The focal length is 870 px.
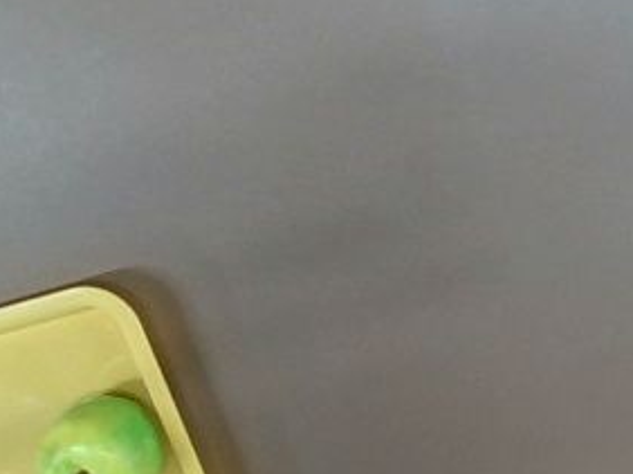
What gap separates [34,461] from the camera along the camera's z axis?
0.690 meters

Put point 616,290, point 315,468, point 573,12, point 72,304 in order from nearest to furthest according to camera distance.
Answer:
point 573,12 < point 616,290 < point 72,304 < point 315,468

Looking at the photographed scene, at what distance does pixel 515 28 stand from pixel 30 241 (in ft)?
1.193

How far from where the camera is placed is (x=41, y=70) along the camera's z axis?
0.599 m

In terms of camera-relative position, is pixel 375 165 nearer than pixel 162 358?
Yes

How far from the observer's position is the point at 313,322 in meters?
0.615

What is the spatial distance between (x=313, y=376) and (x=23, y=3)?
313mm

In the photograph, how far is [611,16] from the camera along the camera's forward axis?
20.35 inches

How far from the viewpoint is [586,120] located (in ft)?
1.762

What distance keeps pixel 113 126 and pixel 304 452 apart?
26.8 cm

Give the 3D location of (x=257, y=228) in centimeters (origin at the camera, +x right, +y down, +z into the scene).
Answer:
(-3.9, -0.6, 60.2)

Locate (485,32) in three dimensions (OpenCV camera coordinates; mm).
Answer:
(106, -127, 535)

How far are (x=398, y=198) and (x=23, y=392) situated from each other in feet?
1.049

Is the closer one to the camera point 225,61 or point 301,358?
point 225,61

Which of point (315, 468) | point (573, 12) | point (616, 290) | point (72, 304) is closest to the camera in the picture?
point (573, 12)

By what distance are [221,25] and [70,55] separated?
0.103 m

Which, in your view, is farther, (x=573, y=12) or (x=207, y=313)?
(x=207, y=313)

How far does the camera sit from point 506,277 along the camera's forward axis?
22.74 inches

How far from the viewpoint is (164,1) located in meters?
0.569

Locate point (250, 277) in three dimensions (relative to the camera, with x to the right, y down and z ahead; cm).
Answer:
(-4.4, 2.8, 61.4)

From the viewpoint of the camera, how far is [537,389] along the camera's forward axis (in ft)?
1.959

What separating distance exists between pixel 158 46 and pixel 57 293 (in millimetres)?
179

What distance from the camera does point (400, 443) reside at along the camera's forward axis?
0.630 m
